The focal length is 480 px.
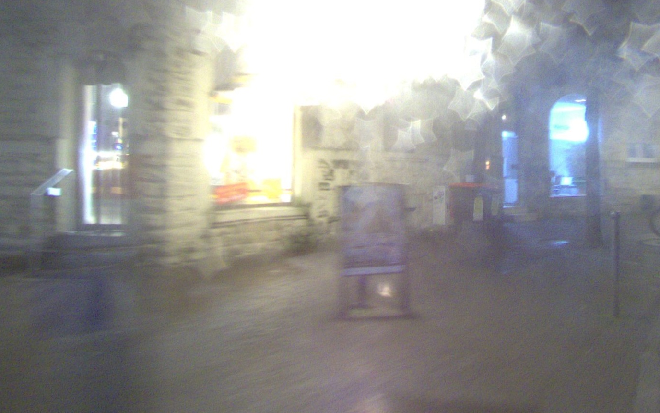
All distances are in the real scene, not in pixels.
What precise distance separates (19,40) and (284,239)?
463cm

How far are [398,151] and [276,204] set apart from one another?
10.4ft

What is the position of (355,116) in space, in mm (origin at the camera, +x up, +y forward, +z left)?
(1647, 8948, -485)

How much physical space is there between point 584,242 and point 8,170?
9490 mm

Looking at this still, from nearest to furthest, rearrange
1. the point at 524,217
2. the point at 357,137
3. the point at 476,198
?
the point at 357,137 < the point at 476,198 < the point at 524,217

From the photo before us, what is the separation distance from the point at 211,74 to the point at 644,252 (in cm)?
759

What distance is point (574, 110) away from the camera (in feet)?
53.1

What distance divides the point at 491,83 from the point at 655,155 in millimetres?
8817

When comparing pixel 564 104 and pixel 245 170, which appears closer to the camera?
pixel 245 170

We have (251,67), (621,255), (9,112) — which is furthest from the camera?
(621,255)

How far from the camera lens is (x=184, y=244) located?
6.51m

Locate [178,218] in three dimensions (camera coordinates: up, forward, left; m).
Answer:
(-0.13, 6.46, 1.98)

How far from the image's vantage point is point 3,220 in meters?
7.00

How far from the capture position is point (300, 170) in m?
8.17

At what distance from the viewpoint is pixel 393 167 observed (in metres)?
9.66

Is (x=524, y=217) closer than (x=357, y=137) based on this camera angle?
No

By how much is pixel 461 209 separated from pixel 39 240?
7.40 metres

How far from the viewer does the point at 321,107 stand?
329 inches

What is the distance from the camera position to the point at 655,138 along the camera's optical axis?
1613 centimetres

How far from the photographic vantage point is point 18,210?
22.8ft

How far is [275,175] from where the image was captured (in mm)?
7905

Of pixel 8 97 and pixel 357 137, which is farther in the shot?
pixel 357 137

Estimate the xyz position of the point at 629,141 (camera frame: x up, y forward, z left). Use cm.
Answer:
(208, 1533, -1015)
